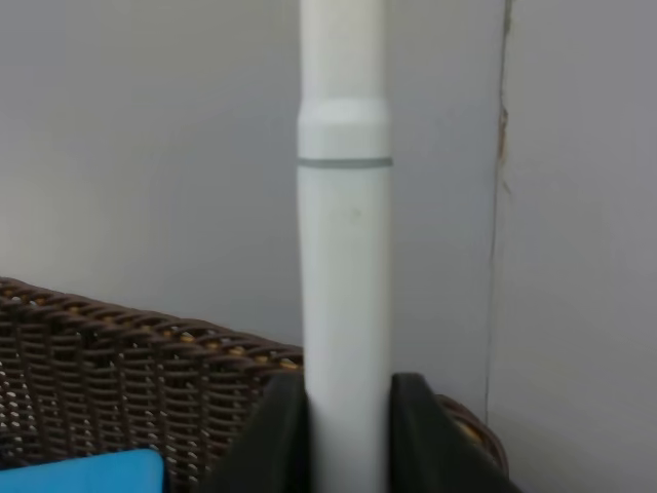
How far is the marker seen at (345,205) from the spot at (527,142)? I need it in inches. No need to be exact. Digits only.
5
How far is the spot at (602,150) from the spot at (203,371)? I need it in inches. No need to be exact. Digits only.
6
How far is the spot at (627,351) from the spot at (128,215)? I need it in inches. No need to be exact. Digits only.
9
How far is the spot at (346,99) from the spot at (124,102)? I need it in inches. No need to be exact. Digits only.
9
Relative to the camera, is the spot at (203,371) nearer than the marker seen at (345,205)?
no
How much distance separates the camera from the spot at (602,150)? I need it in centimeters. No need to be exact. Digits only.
19
